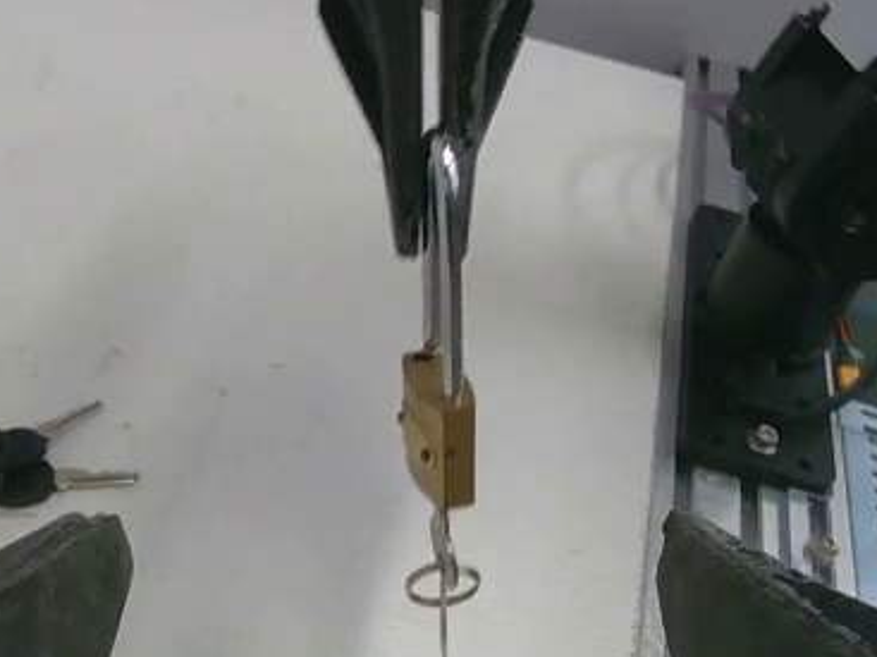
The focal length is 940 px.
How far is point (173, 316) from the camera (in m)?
0.424
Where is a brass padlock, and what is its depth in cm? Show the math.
Pixel: (438, 426)
Edge pixels: (437, 352), (437, 505)
Size in pixels = 505 - 352 = 153 px
Actual size ≈ 3.4 cm
Distance from the camera = focal length * actual size / size in pixels = 940 * 3.4 / 153 = 20.9 cm
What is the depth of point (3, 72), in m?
0.536
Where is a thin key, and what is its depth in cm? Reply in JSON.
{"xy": [29, 486], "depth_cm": 34.5}
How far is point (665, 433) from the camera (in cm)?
42.4
